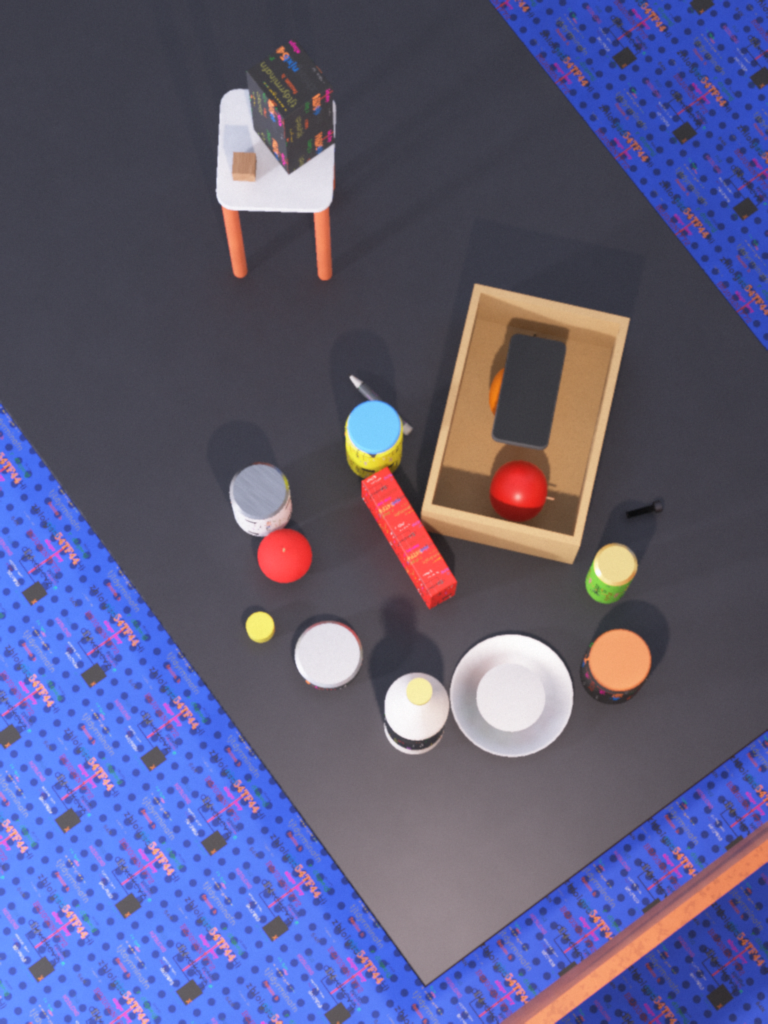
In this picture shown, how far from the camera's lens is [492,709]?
321.3cm

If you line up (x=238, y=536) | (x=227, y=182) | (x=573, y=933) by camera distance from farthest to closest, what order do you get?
(x=573, y=933) → (x=238, y=536) → (x=227, y=182)

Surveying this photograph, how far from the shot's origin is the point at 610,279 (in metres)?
3.336

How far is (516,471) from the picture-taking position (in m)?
3.203

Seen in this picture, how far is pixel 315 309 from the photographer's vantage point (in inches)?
130.93

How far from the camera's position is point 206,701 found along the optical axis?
385.3 centimetres

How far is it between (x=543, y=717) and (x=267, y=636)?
0.363 m

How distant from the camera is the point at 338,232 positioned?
131.80 inches

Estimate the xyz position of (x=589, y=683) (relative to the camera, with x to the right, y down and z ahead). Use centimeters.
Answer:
(25.5, 21.3, 315.7)

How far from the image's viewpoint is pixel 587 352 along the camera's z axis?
331.2 centimetres

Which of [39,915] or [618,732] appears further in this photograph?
[39,915]

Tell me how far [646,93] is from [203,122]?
96.0 cm

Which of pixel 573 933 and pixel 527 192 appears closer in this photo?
pixel 527 192

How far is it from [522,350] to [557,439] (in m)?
0.136

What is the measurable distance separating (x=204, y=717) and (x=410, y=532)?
796 mm

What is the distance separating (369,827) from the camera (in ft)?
10.451

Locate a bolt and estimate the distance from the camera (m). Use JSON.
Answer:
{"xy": [645, 510], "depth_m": 3.260}

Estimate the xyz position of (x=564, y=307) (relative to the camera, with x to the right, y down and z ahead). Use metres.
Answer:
(0.228, -0.258, 3.203)
